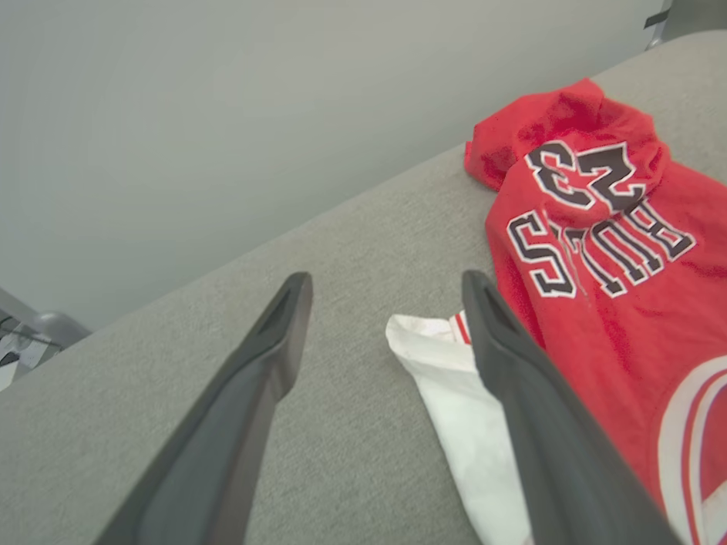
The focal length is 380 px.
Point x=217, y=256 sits 61 cm from the camera.
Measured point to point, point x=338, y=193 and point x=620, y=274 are 46 cm apart.
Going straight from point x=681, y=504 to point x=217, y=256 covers 60 cm.
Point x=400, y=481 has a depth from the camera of 21 cm.
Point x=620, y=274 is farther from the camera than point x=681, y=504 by 8 cm.
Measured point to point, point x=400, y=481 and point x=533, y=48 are 67 cm apart.
